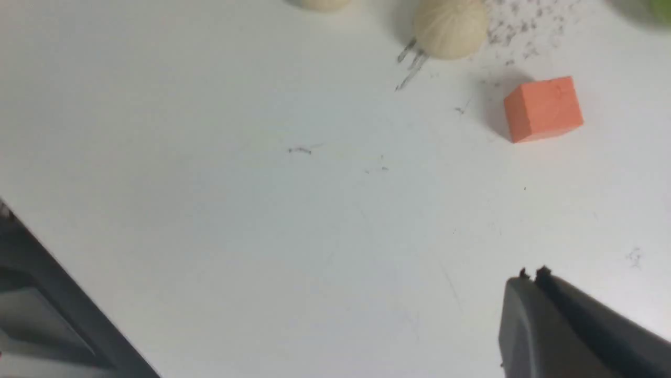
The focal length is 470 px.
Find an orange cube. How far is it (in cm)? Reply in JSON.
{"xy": [543, 113], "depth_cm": 31.6}
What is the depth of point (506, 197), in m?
0.35
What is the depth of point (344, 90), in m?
0.35
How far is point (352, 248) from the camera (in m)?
0.34
